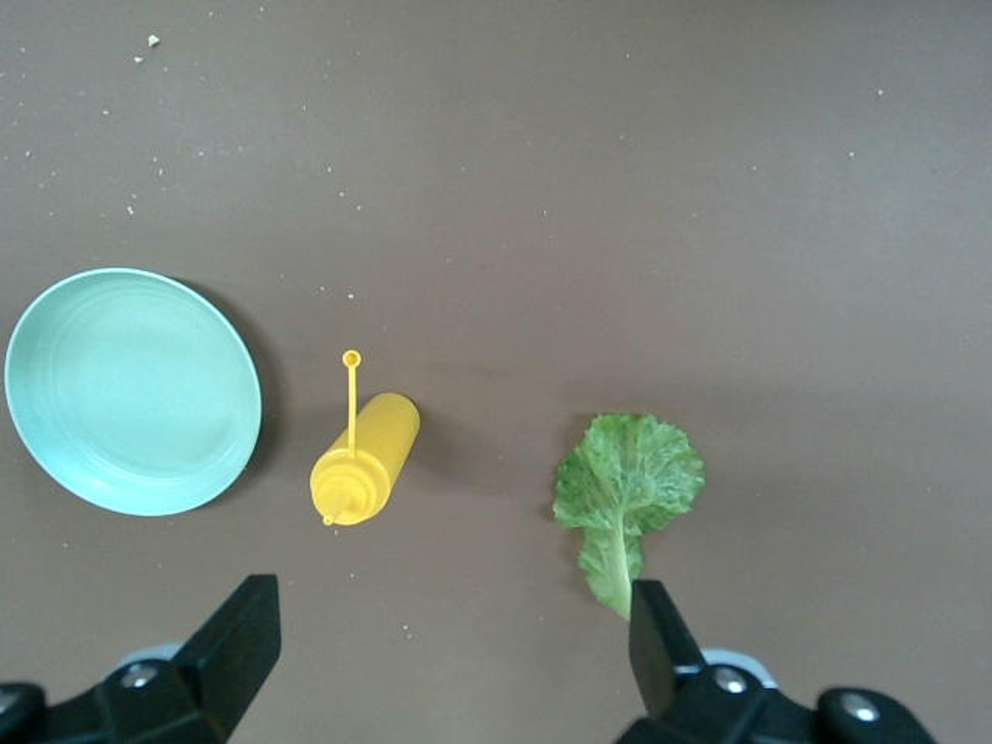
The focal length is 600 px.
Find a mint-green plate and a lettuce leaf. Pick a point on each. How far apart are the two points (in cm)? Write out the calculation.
Mint-green plate: pixel (132, 380), depth: about 48.3 cm
Lettuce leaf: pixel (631, 476), depth: about 48.2 cm
Gap in the image plane: about 41.1 cm
Depth gap = 48.3 - 48.2 = 0.1 cm
Total distance = sqrt(gap in the image plane^2 + depth gap^2) = sqrt(41.1^2 + 0.1^2) = 41.1 cm
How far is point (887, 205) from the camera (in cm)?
45.4
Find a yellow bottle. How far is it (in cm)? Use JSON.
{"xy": [352, 479], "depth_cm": 34.2}
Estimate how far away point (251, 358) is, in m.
0.46
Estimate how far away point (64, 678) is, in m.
0.55
